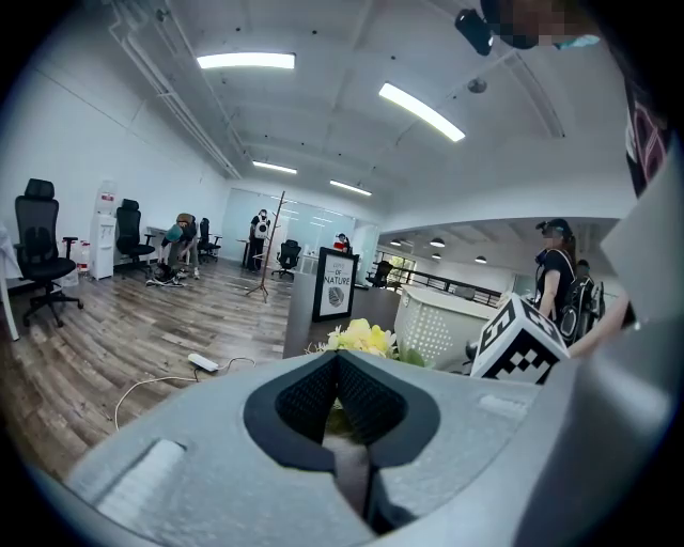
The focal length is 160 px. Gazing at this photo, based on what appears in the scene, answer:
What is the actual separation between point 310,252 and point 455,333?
4.875 meters

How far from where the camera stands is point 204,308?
163.3cm

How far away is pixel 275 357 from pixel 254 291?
1.804m

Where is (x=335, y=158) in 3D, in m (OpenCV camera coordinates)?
(-0.092, -3.186, 4.020)

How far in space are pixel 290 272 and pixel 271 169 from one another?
3.469 m

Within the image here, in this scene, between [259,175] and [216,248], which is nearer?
[216,248]

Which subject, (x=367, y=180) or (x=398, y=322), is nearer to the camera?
(x=398, y=322)

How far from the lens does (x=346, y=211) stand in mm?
5044

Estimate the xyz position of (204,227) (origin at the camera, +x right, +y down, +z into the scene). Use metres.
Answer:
(-3.473, -1.157, 3.427)

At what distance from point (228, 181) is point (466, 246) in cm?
763.5

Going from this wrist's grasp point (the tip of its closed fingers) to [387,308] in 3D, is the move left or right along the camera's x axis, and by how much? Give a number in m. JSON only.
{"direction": "right", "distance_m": 0.224}

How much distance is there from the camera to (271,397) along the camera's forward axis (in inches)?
2.06

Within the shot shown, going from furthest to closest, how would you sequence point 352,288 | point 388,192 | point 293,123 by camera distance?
point 388,192 → point 293,123 → point 352,288

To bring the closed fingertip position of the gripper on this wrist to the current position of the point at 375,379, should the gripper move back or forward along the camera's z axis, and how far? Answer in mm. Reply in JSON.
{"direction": "back", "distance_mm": 42}

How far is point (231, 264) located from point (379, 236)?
4770 mm

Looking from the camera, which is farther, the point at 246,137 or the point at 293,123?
the point at 246,137

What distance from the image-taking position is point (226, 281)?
2.782 metres

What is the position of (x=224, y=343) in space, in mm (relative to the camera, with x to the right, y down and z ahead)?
(-1026, 655, 1219)

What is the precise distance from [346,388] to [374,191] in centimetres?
584.6

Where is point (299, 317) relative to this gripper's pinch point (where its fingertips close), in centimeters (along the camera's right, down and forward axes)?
(-11.4, 7.5, 31.9)

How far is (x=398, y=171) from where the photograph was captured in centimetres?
383.9

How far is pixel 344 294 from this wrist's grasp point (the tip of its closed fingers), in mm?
401

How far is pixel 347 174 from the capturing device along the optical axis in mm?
4620

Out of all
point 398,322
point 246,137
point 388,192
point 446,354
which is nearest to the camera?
point 446,354

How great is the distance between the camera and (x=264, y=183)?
4.512 metres

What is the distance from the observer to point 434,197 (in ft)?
10.972

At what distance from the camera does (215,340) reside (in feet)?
3.945
